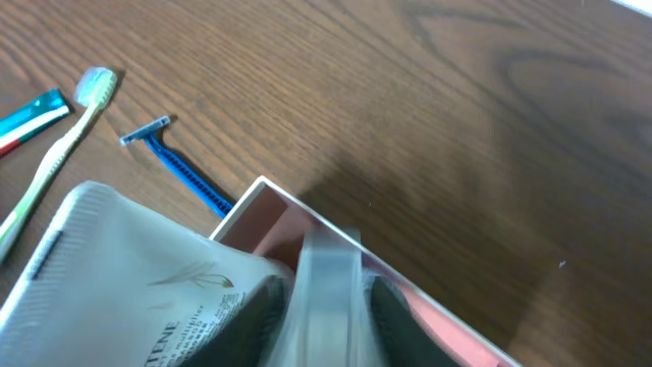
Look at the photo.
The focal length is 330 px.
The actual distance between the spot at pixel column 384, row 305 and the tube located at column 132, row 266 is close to 55 millimetres.
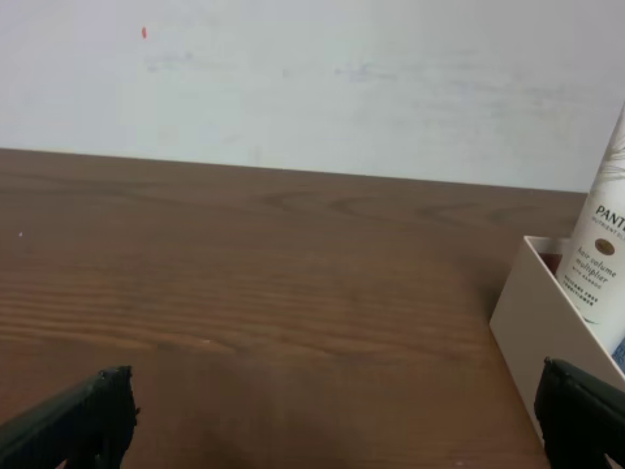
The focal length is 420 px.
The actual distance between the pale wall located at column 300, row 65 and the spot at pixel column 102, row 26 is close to 243 millimetres.
